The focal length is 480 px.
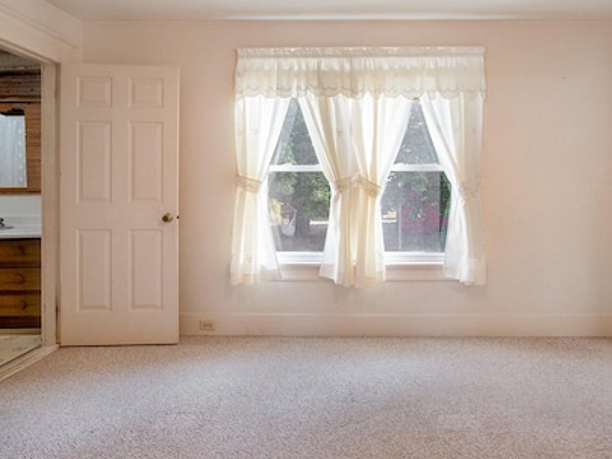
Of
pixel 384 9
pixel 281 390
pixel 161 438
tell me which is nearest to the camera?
pixel 161 438

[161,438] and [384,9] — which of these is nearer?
[161,438]

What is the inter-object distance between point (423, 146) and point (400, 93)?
47cm

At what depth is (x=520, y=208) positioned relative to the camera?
361 centimetres

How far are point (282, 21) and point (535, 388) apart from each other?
10.4 feet

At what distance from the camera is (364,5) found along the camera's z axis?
333 cm

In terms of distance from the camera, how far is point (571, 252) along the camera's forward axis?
11.8 ft

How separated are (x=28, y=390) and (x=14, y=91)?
286 centimetres

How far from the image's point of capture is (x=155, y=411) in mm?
2692

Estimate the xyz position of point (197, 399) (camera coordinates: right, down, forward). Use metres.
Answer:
(-0.59, 0.94, 2.81)

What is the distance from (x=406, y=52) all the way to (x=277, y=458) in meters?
2.90

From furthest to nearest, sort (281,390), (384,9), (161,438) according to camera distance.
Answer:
1. (384,9)
2. (281,390)
3. (161,438)

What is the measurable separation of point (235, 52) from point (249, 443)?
283 centimetres

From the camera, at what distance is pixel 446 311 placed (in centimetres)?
374

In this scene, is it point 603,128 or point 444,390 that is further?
point 603,128

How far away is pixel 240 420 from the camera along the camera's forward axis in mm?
2540

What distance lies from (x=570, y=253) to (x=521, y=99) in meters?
1.29

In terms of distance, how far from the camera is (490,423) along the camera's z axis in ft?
7.74

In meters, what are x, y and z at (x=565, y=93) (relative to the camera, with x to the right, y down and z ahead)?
(2.06, -1.08, 3.50)

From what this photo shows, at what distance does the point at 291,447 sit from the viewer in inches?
88.6

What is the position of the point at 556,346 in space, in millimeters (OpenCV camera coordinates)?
(1872, 870, 3417)

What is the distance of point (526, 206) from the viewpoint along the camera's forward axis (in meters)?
3.60
